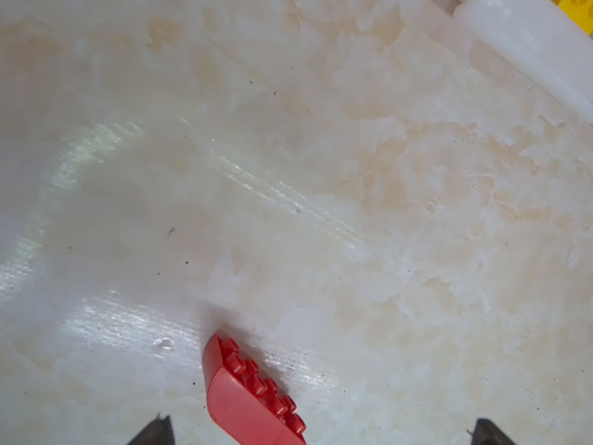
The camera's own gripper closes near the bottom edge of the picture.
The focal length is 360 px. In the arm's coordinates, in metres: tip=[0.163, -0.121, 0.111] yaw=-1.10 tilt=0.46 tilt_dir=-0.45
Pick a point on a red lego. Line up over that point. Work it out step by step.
Red lego: at (248, 407)
Spot straight below the gripper: (244, 296)
Error right in the picture: about -0.006 m
Error up in the picture: about -0.038 m
Picture right, in the arm's axes = (cos(yaw), sin(yaw)) = (cos(-1.10), sin(-1.10)) = (0.454, -0.891)
Picture up, in the arm's axes = (-sin(yaw), cos(yaw)) = (0.891, 0.454)
Move = error right * picture right + error up * picture up = -0.006 * (0.454, -0.891) + (-0.038) * (0.891, 0.454) = (-0.037, -0.012) m
Target = tip + move = (0.163, -0.121) + (-0.037, -0.012) = (0.126, -0.133) m
Length of the move = sqrt((-0.037)^2 + (-0.012)^2) = 0.039 m
Lined up to begin with (within 0.02 m)? 0.039 >= 0.02, so no
